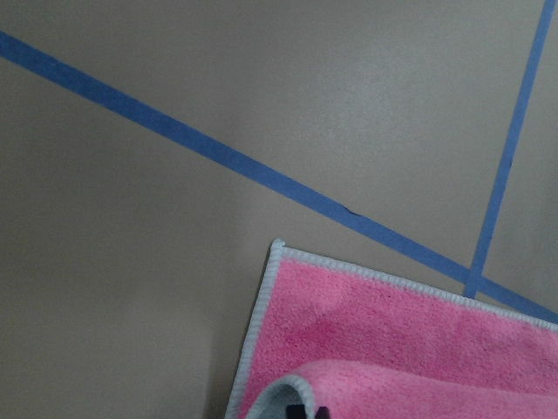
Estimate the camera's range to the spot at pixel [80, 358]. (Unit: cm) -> 18.0 cm
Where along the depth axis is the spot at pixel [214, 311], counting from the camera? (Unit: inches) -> 7.9 in
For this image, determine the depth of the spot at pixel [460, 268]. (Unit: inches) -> 10.0 in
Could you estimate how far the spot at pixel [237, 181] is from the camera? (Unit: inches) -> 8.2 in
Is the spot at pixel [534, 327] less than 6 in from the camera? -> no
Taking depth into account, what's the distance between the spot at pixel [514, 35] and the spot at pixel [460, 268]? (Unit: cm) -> 16.7 cm
